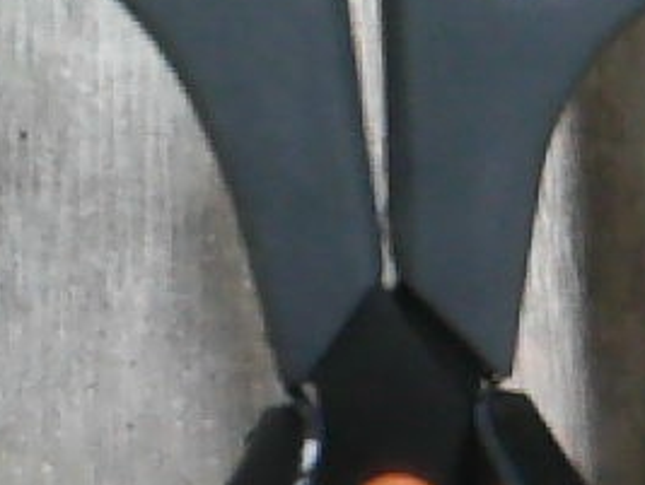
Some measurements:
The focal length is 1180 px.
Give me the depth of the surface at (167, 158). 7.4 in
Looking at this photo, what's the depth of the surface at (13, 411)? 7.1 in
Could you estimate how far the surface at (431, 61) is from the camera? 3.9 in
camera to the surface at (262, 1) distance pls 3.8 in
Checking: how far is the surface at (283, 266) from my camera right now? 4.1 in
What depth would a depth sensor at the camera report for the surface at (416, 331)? 4.2 in
